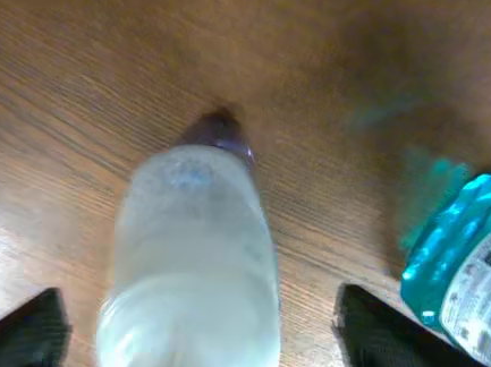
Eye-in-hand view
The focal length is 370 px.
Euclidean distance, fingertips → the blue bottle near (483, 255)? 5 in
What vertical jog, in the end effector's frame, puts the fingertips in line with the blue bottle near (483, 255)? down: 1 in
